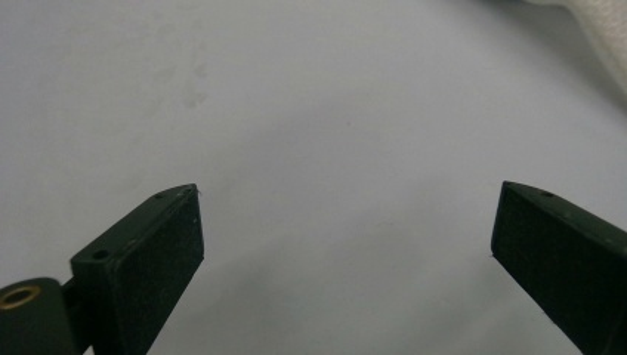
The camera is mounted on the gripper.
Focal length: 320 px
I'd like the distance from the camera to the point at (513, 138).
Answer: 14.7 centimeters.
I'd like the distance from the camera to the point at (65, 127).
Answer: 16.5 centimeters.
I'd like the distance from the camera to the point at (306, 228).
Answer: 12.9 centimeters.
I'd like the distance from the camera to the point at (397, 323).
Answer: 10.9 centimeters.
I'd like the distance from the camera to the point at (482, 221).
Answer: 12.7 centimeters.
I'd like the distance from the camera to the point at (145, 49).
Answer: 19.6 centimeters.
what depth is the point at (605, 107) at
Answer: 15.3 centimeters.
Any idea how far the point at (605, 107) is from the point at (145, 49)?
Answer: 25.1 centimeters.
